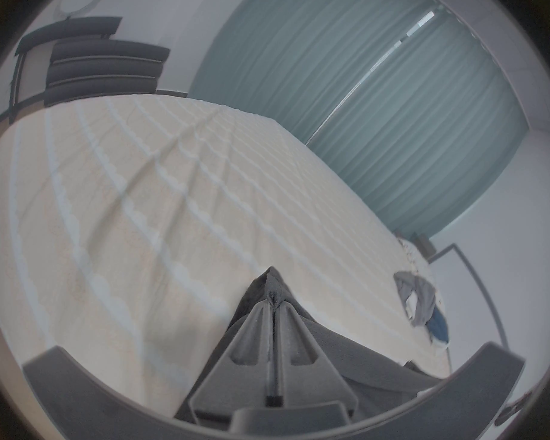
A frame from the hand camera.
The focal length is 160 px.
Tell me how far into the scene the surface at x=312, y=135 sits, measured from the camera.
=> 1353mm.
distance camera the surface at x=302, y=144
=> 1073mm.
distance from camera to the surface at x=215, y=241?
=> 193mm.
Estimate, in the real 3D scene, the distance from the surface at x=302, y=144 to the surface at x=159, y=309.
=> 1195mm.
What depth does the camera see the surface at x=131, y=237 at?
=> 128mm.
From this vantage point, how far off is the surface at x=393, y=213?
=> 1399mm.
which is nearer, the surface at x=159, y=309 or the surface at x=273, y=134
=> The surface at x=159, y=309.
What is the true 3D distance from the surface at x=131, y=237 to the surface at x=312, y=135?
=> 1553mm.
